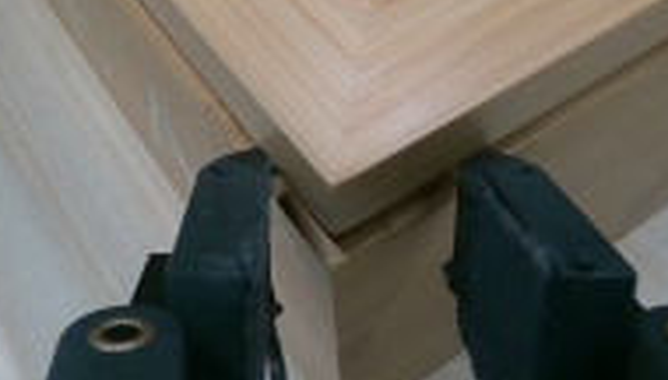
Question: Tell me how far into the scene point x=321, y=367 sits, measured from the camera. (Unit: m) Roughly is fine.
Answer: 0.14 m

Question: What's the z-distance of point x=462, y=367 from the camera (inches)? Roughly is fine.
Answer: 7 in

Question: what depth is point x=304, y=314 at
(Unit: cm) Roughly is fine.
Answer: 12 cm

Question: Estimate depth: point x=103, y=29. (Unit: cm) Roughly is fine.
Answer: 17 cm

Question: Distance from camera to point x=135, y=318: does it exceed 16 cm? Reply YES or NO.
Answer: NO

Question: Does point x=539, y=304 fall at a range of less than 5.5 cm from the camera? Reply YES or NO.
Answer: NO

